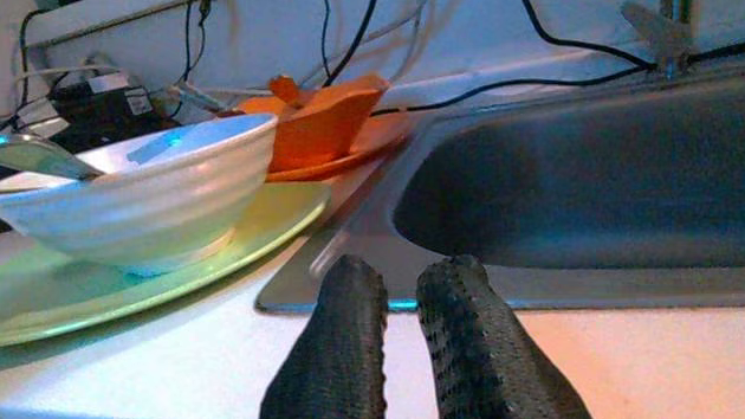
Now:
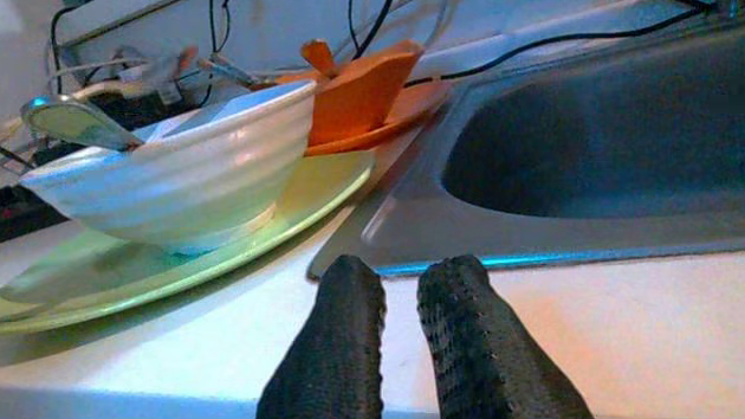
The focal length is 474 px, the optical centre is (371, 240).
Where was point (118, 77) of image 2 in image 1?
[88, 84]
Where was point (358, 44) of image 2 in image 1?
[330, 71]
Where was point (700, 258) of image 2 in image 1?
[599, 313]
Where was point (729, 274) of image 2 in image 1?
[618, 329]
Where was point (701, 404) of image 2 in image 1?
out of view
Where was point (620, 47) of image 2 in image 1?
[572, 96]
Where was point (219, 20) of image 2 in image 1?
[194, 38]
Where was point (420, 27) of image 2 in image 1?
[390, 60]
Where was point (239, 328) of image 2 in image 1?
[185, 354]
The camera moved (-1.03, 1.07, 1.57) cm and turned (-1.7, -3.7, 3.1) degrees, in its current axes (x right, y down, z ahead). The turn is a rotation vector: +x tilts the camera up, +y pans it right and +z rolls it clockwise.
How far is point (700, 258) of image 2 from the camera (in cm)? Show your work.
Match in image 1: (599, 313)
Lens distortion: small
Without the rotation = (599, 313) rotated by (1.7, 3.7, -3.1) degrees = (640, 287)
Disparity in x = 640 - 700 = -60 px
Pixels from centre = 640 - 371 = 269 px
Depth = (focal length * move right - pixels from centre * move ahead) / disparity = (474 * (-1.03) - 269 * 1.57) / (-60) = (-488.22 - 422.33) / (-60) = -910.55 / (-60) = 15.2 cm
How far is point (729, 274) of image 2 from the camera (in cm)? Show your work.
Match in image 1: (618, 329)
Lens distortion: small
Without the rotation = (618, 329) rotated by (1.7, 3.7, -3.1) degrees = (661, 303)
Disparity in x = 661 - 729 = -68 px
Pixels from centre = 661 - 371 = 290 px
Depth = (focal length * move right - pixels from centre * move ahead) / disparity = (474 * (-1.03) - 290 * 1.57) / (-68) = (-488.22 - 455.3) / (-68) = -943.52 / (-68) = 13.9 cm
